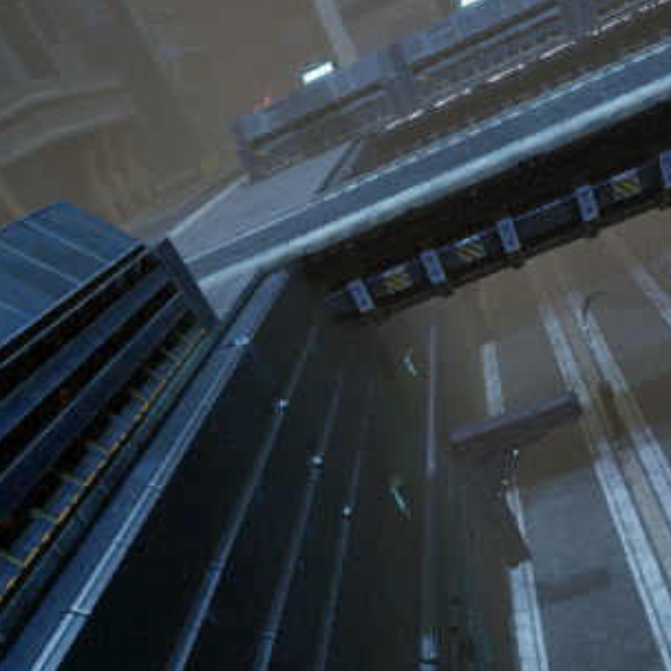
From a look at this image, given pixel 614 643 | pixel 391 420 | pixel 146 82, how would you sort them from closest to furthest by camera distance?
1. pixel 391 420
2. pixel 614 643
3. pixel 146 82

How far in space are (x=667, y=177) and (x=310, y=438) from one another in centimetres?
691

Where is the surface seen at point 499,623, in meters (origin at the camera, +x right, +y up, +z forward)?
(4.28, -7.54, 17.08)

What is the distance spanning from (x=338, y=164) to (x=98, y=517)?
16586mm

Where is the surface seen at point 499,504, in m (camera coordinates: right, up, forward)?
(4.82, -4.95, 19.67)

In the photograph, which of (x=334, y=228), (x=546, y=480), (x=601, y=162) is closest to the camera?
(x=601, y=162)

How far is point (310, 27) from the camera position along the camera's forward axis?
207 ft

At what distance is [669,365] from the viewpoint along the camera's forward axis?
86.9 feet

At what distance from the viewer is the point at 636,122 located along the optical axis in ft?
35.7

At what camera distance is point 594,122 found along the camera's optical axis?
10423 millimetres

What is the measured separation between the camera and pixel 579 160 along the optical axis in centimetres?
1104

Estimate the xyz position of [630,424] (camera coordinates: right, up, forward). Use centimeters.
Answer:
(1070, -322, 2418)

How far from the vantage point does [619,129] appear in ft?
35.9

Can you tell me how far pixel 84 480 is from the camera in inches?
238

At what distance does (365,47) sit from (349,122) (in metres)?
25.8

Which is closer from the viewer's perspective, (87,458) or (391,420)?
(87,458)

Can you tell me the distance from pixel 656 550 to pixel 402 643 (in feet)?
36.8

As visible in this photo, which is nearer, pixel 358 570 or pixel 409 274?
pixel 358 570

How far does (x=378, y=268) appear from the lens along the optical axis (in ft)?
42.6

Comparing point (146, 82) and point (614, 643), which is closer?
point (614, 643)

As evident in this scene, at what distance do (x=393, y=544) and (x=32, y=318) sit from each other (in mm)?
7279

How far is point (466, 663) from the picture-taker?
1220 centimetres

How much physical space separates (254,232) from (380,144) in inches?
465
